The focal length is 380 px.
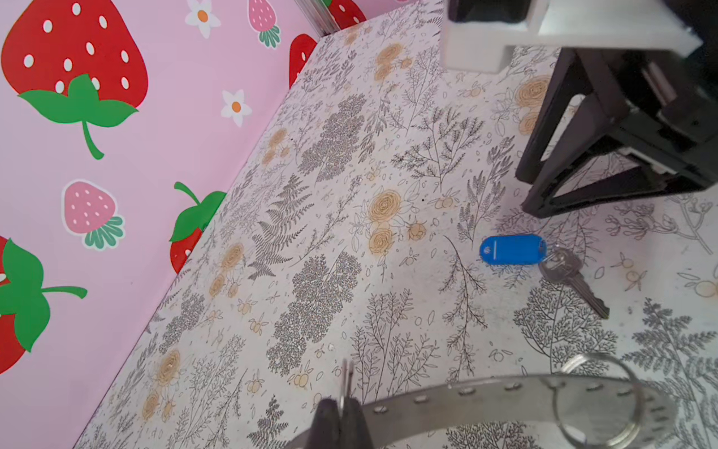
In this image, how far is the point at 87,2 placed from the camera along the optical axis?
0.494m

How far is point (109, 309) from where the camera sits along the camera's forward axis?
0.546 metres

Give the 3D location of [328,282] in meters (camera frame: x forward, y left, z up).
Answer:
(0.395, 0.033, -0.055)

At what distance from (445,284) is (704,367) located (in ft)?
0.514

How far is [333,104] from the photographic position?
23.08 inches

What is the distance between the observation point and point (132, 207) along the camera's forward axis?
0.557 m

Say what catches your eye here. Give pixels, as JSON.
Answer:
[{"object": "keyring", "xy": [490, 388]}]

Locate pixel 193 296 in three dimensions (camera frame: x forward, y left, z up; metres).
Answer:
(0.523, 0.232, -0.092)

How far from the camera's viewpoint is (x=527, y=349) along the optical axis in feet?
0.869

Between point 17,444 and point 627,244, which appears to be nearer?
point 627,244

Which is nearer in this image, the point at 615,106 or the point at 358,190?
the point at 615,106

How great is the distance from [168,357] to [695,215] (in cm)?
53.5

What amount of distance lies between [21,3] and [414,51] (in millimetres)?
514

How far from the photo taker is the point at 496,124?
14.99 inches

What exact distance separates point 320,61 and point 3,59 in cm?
46.2

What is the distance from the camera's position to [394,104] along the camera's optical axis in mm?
494

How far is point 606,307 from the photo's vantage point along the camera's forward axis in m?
0.252

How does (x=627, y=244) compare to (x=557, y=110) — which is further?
(x=627, y=244)
